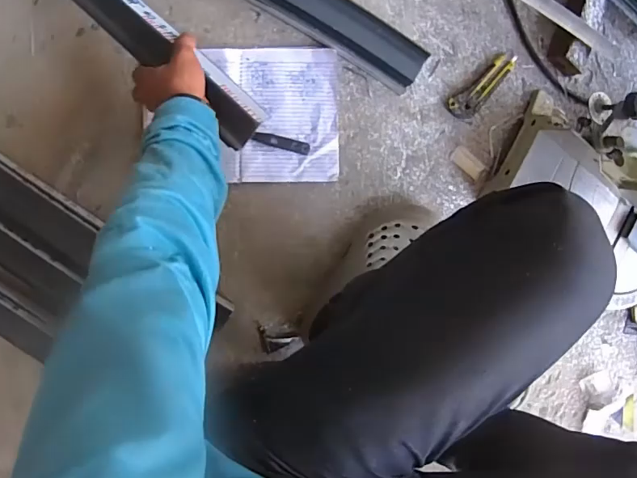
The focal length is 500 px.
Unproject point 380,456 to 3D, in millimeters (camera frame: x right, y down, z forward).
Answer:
(53, 176, 377)

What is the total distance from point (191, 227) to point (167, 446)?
0.671ft

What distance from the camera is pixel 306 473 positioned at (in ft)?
1.276

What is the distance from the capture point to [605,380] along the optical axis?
857 mm

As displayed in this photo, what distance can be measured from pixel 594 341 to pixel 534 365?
0.617 metres

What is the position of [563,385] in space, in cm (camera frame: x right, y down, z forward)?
(47.6, 27.2, 84.5)

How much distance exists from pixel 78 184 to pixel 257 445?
1.688 feet

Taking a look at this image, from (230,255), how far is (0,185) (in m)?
0.377

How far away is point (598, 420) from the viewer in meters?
0.857

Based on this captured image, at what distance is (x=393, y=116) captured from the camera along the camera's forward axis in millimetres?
723

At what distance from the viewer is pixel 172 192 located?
15.29 inches

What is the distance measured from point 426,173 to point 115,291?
55.3 cm

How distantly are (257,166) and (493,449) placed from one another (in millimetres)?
521

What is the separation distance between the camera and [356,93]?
2.324ft

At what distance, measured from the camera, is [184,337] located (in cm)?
29.2

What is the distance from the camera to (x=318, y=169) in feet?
2.373

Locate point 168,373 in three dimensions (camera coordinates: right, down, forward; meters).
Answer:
(-0.082, 0.073, 0.257)

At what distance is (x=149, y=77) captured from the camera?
55.0 centimetres
